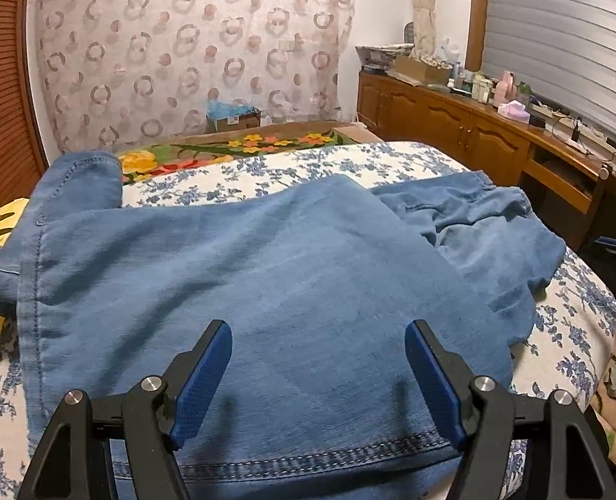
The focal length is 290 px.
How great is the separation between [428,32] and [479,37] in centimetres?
37.6

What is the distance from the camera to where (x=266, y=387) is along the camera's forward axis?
12.5 cm

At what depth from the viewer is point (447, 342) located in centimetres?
13.2

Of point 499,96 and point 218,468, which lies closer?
point 218,468

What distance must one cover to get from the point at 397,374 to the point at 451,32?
2.19 m

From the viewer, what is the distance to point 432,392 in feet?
0.26

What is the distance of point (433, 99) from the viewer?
137.8 cm

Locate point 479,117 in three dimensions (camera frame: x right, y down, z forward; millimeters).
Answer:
(818, -637, 1137)

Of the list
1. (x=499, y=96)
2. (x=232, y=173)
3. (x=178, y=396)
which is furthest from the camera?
(x=499, y=96)

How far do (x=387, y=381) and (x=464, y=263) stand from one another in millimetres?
155

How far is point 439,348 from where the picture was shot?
0.284ft

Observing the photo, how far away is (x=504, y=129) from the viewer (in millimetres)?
1033

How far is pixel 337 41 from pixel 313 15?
0.27m

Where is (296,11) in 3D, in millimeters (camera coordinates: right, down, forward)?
(-95, -1591, 1490)

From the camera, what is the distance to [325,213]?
8.77 inches

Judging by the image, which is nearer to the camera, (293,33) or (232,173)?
(232,173)

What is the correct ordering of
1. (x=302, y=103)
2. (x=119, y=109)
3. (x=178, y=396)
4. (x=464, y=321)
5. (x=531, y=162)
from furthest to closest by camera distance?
(x=302, y=103) > (x=119, y=109) > (x=531, y=162) > (x=464, y=321) > (x=178, y=396)

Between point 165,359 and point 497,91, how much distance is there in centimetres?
178.7

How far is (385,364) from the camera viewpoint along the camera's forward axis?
0.13 m

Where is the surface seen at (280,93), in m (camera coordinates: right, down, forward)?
(-0.196, -1.077, 1.830)

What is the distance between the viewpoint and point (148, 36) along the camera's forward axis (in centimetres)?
126.2

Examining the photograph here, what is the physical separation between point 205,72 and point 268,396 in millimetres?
1992

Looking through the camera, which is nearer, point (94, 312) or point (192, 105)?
point (94, 312)
